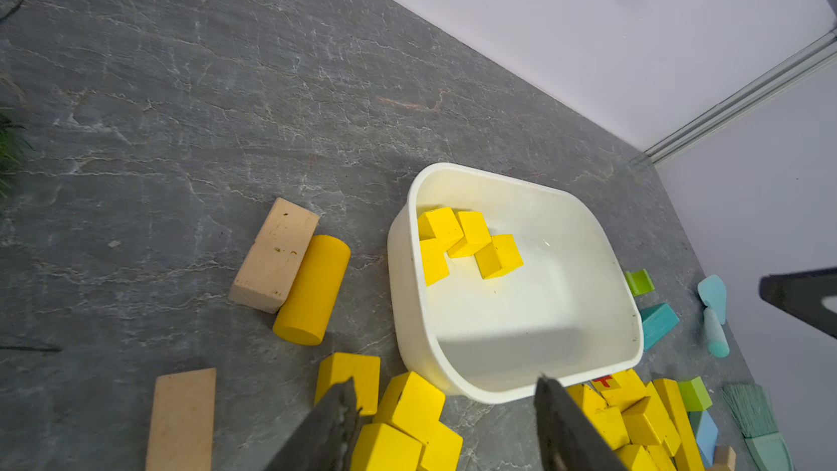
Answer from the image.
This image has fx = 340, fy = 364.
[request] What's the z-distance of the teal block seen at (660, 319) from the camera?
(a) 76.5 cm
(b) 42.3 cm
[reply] b
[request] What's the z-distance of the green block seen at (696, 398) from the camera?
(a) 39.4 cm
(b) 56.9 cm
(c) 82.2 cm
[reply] a
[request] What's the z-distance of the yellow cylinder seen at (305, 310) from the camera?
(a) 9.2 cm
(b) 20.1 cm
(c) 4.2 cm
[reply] b
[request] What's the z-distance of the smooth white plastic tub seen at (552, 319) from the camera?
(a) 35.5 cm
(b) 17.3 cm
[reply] a
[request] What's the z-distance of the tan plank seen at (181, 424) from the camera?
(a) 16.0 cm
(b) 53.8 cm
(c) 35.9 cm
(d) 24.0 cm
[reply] a
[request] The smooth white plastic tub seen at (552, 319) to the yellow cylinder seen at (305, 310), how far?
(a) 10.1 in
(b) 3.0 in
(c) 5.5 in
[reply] a
